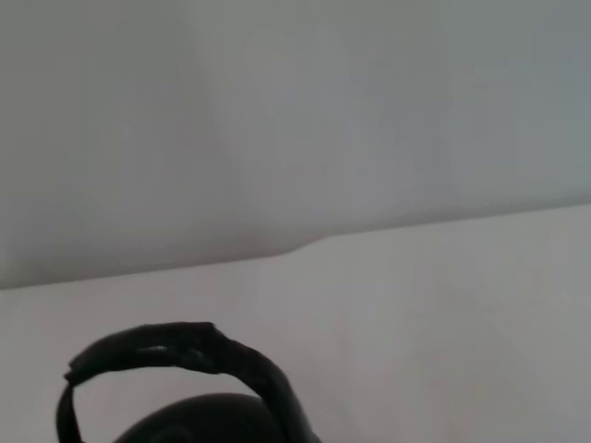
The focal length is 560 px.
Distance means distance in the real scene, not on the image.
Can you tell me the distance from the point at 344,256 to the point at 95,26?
0.970 feet

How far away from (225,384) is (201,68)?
0.264 m

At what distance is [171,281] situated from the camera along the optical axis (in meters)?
0.558

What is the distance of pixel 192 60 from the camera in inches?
18.86

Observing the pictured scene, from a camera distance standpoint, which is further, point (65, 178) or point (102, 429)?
point (65, 178)

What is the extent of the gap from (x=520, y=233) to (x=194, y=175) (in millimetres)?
308

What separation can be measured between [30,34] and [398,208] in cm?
36.4

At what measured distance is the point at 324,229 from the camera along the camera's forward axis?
57.0cm

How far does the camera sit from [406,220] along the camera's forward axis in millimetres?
558

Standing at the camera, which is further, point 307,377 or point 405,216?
point 405,216

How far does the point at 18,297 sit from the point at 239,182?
0.859 feet

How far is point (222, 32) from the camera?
463 mm

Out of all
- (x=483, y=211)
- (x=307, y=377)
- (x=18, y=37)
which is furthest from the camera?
(x=483, y=211)

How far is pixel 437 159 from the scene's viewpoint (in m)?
0.519

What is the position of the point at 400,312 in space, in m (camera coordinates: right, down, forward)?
(0.080, 0.073, 0.457)

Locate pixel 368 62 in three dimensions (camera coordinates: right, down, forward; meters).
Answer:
(0.056, -0.134, 0.469)

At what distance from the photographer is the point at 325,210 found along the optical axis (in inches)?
21.98

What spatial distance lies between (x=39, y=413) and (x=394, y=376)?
28.0cm

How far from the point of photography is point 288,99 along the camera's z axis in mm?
492

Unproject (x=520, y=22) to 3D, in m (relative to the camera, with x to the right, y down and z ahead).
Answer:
(0.172, -0.158, 0.445)

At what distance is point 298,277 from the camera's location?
52.1cm

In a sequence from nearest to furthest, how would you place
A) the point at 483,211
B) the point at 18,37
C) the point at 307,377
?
the point at 307,377 → the point at 18,37 → the point at 483,211

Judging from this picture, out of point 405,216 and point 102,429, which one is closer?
point 102,429
